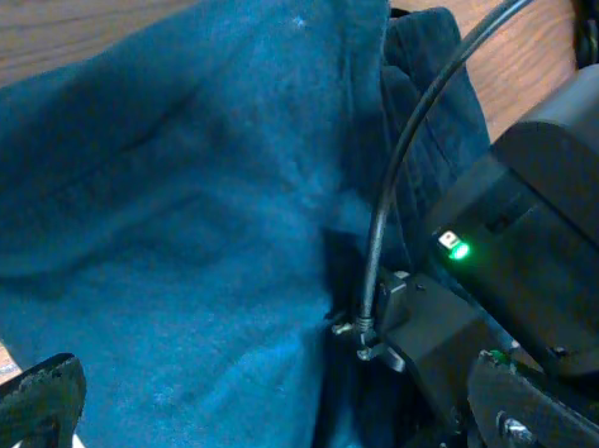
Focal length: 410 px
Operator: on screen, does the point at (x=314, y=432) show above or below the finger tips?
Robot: Below.
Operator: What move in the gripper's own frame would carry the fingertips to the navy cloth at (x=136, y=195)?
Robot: Left by 6.5cm; up by 0.2cm; forward by 10.7cm.
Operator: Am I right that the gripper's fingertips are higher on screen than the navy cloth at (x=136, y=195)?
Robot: No.
